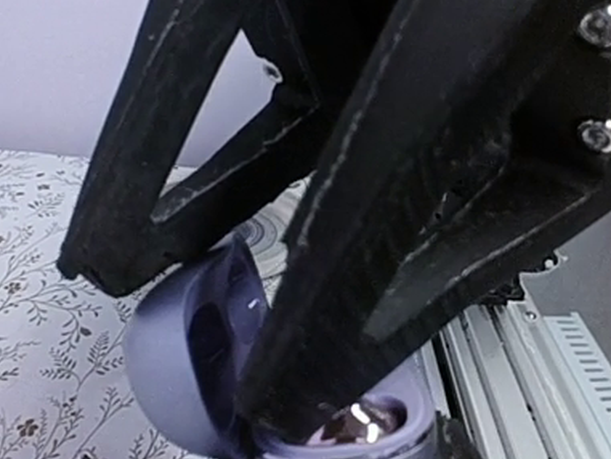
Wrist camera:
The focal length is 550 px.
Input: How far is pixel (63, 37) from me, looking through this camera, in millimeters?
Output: About 665 mm.
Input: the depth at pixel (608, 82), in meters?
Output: About 0.069 m.
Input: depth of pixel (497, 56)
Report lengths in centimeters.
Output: About 4.9 cm.
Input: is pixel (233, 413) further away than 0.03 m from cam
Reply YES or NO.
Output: YES.
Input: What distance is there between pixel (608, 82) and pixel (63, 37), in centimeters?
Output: About 74.2 cm.
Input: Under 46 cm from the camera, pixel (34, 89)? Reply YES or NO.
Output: NO.
